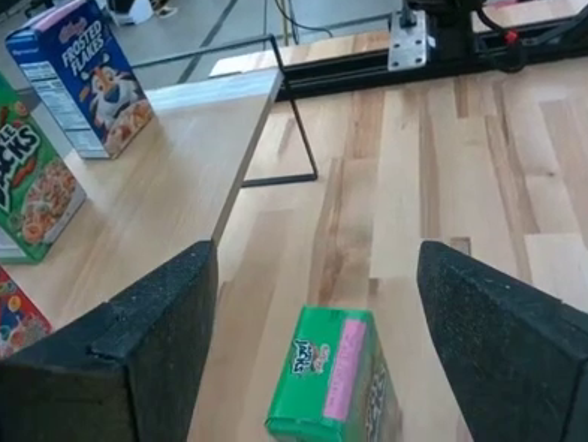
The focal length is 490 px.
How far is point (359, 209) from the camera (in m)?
0.50
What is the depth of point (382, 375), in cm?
28.4
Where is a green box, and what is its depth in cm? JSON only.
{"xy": [335, 399], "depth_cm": 23.1}
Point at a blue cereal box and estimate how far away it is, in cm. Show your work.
Position in the image: (63, 47)
Edges: (44, 13), (125, 148)
Apparent span = sqrt((125 - 44)^2 + (148 - 13)^2) = 157 px
Real span ≈ 12.8 cm
Distance from the camera = focal length * real span / apparent span = 490 * 12.8 / 157 = 39.9 cm
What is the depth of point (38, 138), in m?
0.35
